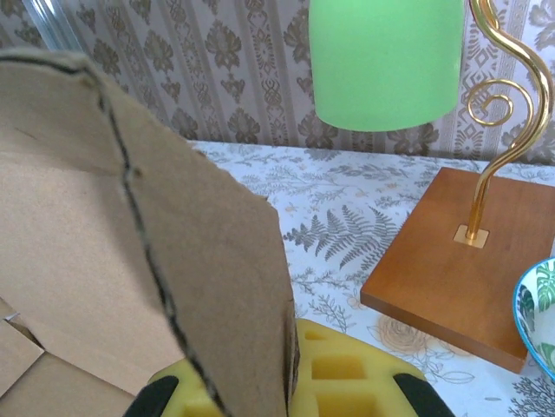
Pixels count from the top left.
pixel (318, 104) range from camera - 19.9 cm
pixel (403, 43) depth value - 15.3 cm
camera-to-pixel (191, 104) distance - 62.5 cm
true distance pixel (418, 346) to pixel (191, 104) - 54.4 cm
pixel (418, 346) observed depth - 25.7 cm
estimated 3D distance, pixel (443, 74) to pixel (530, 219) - 22.7 cm
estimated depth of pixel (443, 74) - 16.5 cm
